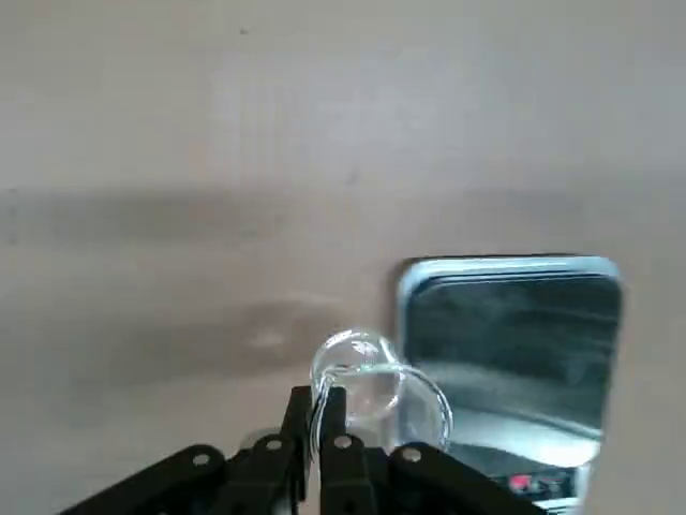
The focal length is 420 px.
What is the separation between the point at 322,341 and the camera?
0.271 meters

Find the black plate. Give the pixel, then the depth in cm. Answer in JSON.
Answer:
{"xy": [516, 334], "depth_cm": 25.8}

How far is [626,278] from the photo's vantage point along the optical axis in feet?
0.951

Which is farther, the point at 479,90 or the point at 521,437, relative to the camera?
the point at 521,437

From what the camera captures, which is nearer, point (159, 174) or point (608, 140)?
point (159, 174)

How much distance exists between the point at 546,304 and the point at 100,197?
272 millimetres

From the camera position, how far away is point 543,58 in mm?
249

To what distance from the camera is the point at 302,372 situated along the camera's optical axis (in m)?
0.274

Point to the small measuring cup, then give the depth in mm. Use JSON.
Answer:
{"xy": [371, 388], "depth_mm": 202}

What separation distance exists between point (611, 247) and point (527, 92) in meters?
0.122

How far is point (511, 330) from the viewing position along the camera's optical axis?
25.7 cm

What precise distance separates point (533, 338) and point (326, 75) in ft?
0.666

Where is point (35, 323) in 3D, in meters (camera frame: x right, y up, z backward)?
(-0.184, -0.038, -0.245)

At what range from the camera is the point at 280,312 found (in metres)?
0.264

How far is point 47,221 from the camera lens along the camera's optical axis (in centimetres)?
23.4

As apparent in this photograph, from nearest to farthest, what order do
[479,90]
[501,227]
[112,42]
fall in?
[112,42] → [479,90] → [501,227]

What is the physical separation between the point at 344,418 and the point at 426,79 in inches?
7.87

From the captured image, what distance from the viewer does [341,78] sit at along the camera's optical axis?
0.237 metres

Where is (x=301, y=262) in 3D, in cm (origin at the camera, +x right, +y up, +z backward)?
(-2.6, -0.2, -25.8)
